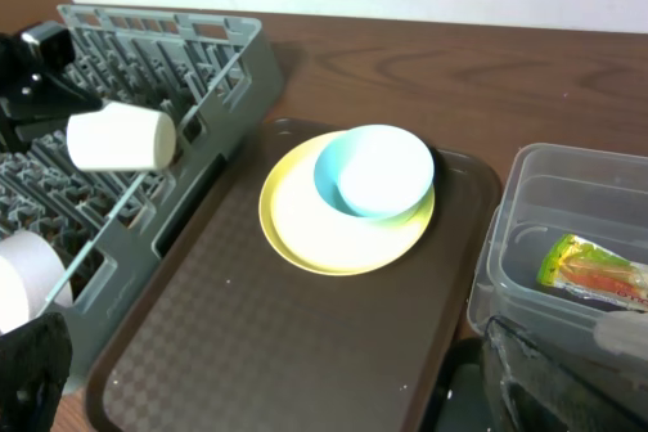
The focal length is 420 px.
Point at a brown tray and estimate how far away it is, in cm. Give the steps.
Pixel: (257, 346)
Opposite edges: (169, 254), (446, 348)
Apparent size = √((446 − 169)² + (348 − 254)²) = 293 px
Physical size ≈ 30.1 cm
Depth = focal length × physical size / apparent size = 420 × 30.1 / 293 = 43.1 cm
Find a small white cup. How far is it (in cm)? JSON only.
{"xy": [18, 270], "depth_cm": 39.6}
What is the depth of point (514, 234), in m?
0.385
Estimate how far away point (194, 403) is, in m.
0.384
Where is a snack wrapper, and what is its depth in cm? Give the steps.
Pixel: (584, 269)
Opposite edges: (603, 300), (620, 256)
Apparent size = √((620 − 603)² + (300 − 256)²) = 47 px
Physical size ≈ 3.7 cm
Depth = focal length × physical size / apparent size = 420 × 3.7 / 47 = 33.1 cm
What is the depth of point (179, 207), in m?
0.489
